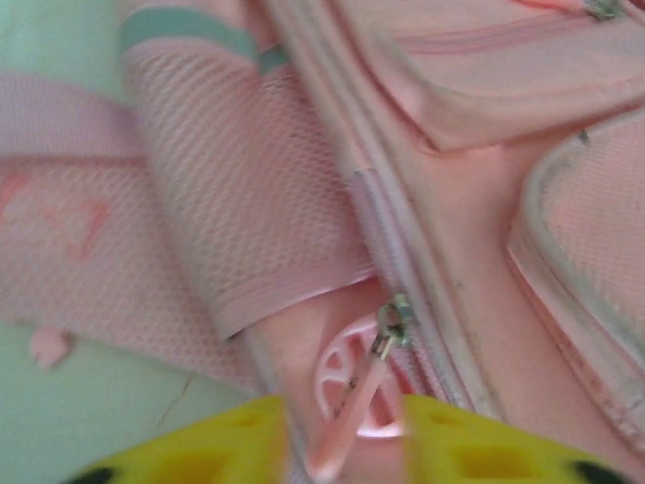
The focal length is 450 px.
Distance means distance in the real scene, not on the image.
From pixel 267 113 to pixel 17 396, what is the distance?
0.390 ft

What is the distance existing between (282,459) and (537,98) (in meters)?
0.146

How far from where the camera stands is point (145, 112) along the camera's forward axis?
0.467ft

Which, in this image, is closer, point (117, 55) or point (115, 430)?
point (115, 430)

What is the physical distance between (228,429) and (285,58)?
12.8cm

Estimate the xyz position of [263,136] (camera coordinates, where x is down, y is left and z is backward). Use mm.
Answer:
(-34, 19, -147)

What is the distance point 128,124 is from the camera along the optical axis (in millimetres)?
163

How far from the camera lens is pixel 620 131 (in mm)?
166

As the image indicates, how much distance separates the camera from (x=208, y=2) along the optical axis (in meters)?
0.162

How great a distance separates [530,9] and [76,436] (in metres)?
0.235

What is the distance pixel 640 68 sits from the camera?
0.180 m

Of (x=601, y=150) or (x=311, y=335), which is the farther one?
(x=601, y=150)

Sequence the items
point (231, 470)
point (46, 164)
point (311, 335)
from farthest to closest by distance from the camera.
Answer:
point (46, 164) > point (311, 335) > point (231, 470)

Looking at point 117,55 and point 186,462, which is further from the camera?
point 117,55

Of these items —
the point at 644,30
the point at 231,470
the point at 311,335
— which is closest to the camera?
the point at 231,470

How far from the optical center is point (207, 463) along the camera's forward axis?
0.239 ft

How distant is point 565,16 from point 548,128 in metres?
0.065

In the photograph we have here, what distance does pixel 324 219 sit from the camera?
0.140 m

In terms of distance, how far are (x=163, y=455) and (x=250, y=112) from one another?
0.110 metres

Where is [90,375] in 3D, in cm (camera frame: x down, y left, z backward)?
(4.3, 7.5, -14.7)

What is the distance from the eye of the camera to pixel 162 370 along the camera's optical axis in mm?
153

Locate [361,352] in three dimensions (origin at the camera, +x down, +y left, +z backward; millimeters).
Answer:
(31, -11, -125)

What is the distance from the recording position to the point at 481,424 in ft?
0.247
